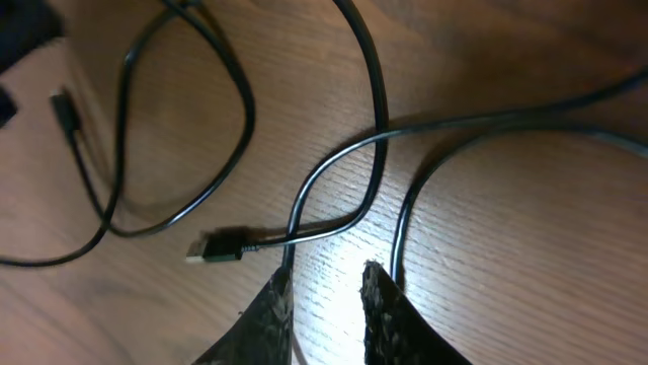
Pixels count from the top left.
- How far away from the viewer does the spot at (307, 55) sit? Use centimeters. Roughly is fine.
- 15 cm
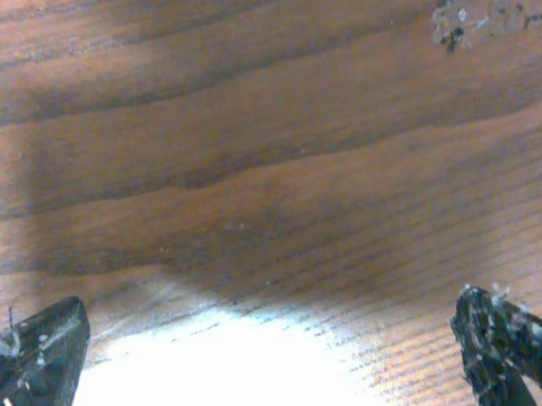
- How far away from the viewer does the spot at (486, 89) sit? Use centimeters. Roughly is fine.
- 11 cm
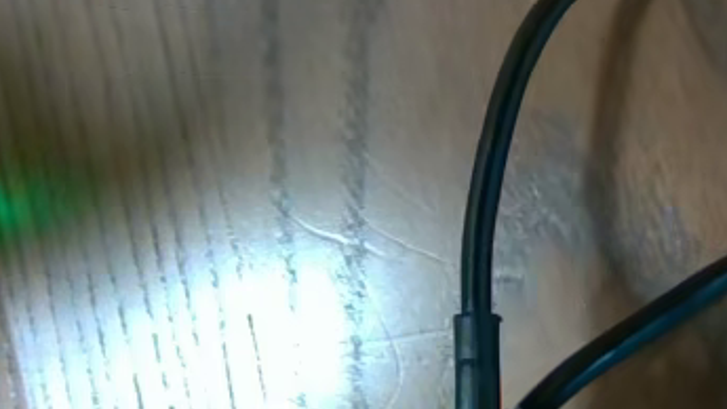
- How far away from the viewer does the spot at (142, 89) sit? Use centimeters. Roughly is fine.
- 15 cm
